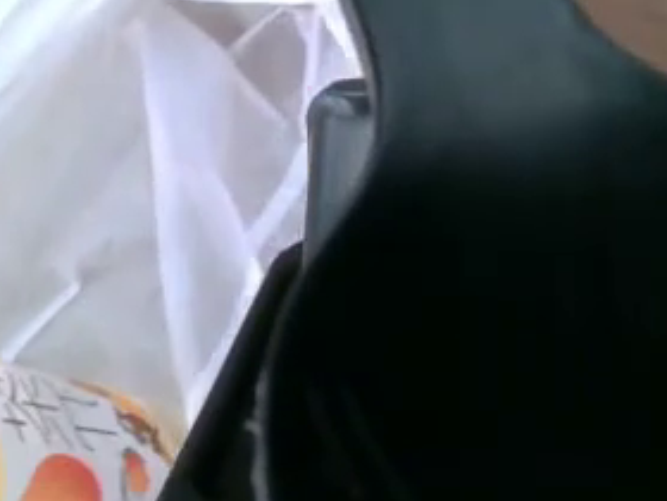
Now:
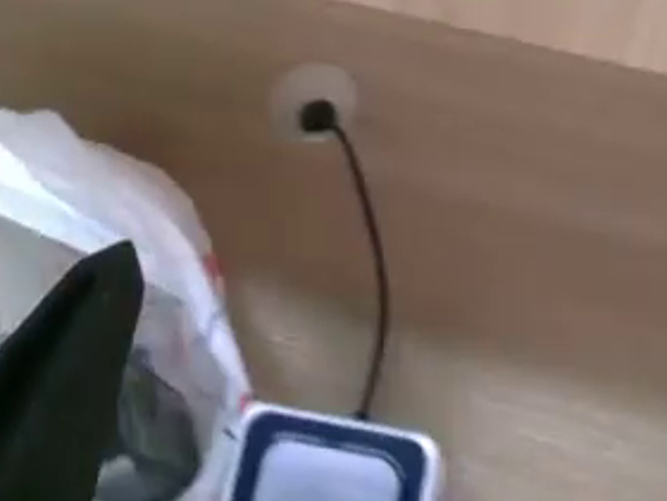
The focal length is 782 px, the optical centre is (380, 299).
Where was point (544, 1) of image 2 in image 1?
out of view
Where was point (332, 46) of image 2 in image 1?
out of view
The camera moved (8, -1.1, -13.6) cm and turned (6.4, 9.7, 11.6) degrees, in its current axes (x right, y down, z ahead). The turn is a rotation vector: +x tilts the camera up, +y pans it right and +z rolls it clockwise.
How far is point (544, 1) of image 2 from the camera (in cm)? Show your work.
Same point in image 1: out of view, so can't triangulate
Depth ~ 45.3 cm
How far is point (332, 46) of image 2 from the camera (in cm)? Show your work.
Same point in image 1: out of view, so can't triangulate
Depth ~ 50.7 cm
